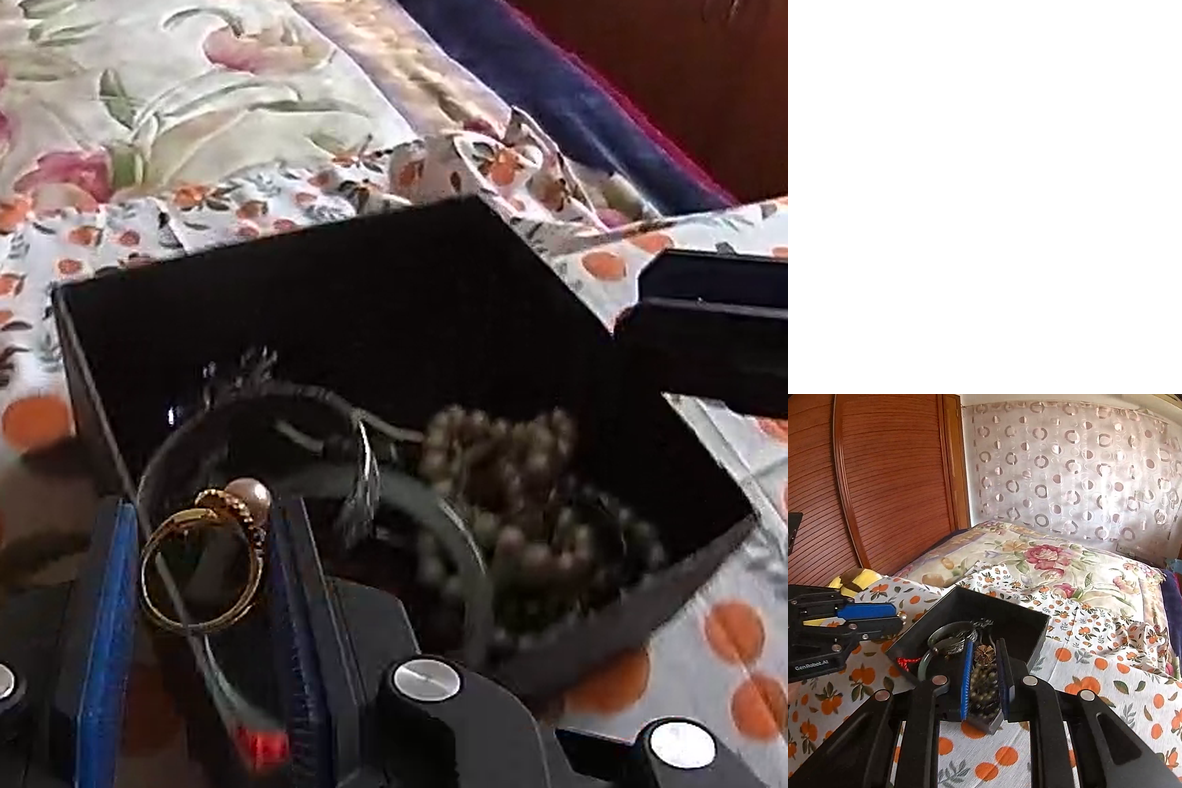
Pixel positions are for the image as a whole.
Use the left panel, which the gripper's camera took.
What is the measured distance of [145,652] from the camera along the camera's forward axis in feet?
0.627

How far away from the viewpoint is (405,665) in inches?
3.38

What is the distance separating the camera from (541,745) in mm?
76

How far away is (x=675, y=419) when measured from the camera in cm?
19.7

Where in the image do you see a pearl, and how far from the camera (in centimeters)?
[197,586], 18.2 centimeters

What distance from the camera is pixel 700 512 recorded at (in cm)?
19.4

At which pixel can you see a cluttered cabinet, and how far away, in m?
[749, 1], 1.261 m

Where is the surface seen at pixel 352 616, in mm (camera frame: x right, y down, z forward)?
(-4, 26, 97)

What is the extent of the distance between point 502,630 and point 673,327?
8.5 cm

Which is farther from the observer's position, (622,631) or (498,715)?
(622,631)

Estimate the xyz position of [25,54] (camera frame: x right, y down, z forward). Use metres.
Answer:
(-0.440, -0.418, 0.894)

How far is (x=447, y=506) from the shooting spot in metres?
0.202

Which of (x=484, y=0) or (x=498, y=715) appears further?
(x=484, y=0)

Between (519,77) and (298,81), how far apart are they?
0.303m

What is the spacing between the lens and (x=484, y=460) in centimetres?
22.2

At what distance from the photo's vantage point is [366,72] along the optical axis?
975 mm

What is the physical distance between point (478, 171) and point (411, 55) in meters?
0.369

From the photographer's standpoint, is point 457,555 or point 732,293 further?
point 457,555

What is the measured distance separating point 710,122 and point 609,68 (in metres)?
0.275
